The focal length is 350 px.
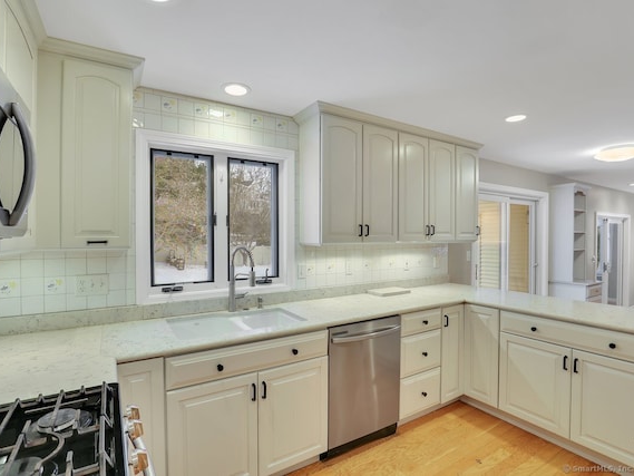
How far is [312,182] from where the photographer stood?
2.54 meters

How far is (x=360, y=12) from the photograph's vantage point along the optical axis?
1.44m

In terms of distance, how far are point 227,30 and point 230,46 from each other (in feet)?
0.39

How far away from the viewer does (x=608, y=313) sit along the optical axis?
2.29 m

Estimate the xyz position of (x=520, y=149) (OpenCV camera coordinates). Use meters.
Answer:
(2.06, -0.89, 3.59)

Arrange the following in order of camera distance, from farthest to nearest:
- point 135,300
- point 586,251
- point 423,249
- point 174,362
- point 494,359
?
point 586,251 → point 423,249 → point 494,359 → point 135,300 → point 174,362

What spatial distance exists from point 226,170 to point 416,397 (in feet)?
6.91

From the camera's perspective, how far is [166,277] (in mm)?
2261

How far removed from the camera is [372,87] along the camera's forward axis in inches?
84.4

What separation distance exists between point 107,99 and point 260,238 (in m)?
1.31

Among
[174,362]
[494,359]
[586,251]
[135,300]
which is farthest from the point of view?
[586,251]

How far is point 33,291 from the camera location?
5.87 feet

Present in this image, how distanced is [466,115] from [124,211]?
2397 millimetres

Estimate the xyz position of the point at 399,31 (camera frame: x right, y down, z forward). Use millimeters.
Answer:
(366, -919, 1564)

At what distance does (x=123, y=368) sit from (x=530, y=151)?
13.1ft

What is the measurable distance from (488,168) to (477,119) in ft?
4.78

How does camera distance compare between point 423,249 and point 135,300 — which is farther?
point 423,249

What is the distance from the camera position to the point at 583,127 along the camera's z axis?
9.42ft

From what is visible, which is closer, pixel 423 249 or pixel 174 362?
pixel 174 362

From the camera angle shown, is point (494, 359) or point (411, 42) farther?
point (494, 359)

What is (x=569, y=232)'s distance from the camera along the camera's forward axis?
4781 mm

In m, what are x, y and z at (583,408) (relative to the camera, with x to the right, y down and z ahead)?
(1.62, 1.04, 2.18)

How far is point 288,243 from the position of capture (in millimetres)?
2647
